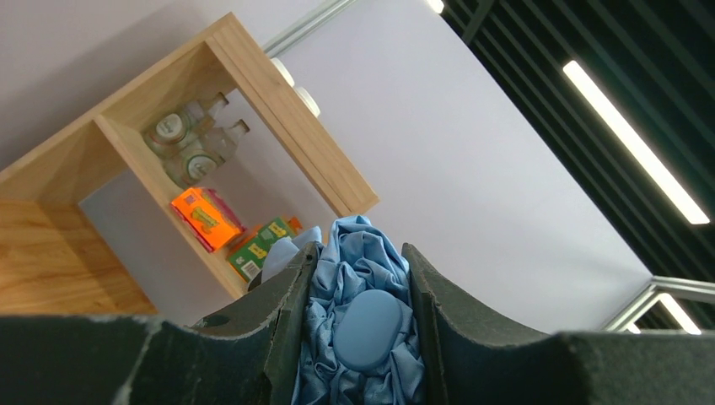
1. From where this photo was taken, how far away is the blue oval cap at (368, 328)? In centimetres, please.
roughly 10.0 centimetres
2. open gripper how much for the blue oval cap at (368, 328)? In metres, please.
roughly 0.015 metres
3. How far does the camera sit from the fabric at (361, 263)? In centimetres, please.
roughly 11.7 centimetres
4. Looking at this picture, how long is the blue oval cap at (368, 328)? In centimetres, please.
roughly 2.2 centimetres
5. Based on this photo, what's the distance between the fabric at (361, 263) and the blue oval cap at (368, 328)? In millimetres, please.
roughly 23 millimetres
